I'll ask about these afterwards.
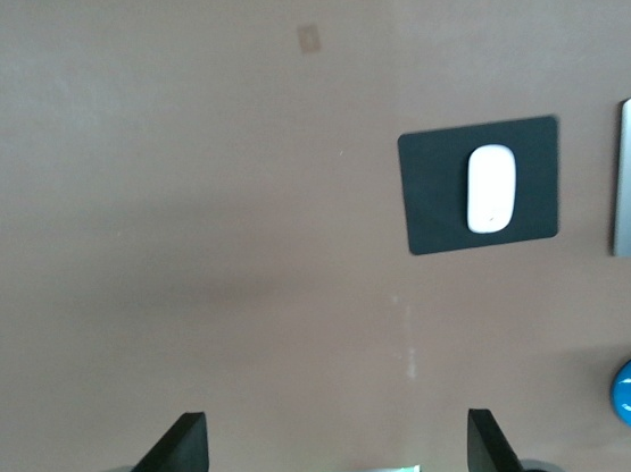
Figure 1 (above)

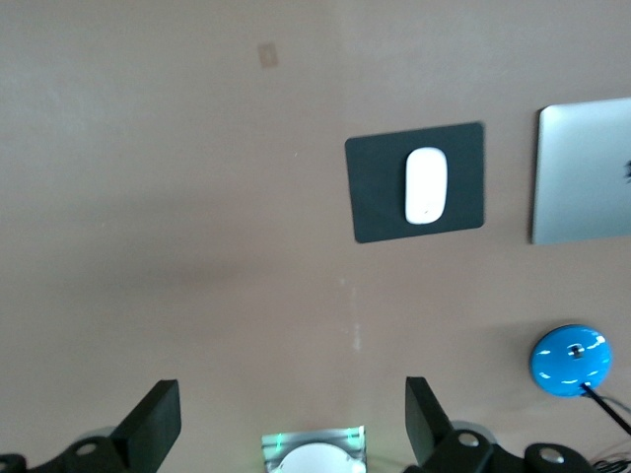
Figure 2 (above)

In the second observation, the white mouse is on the right.
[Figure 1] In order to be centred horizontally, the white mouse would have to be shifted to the left.
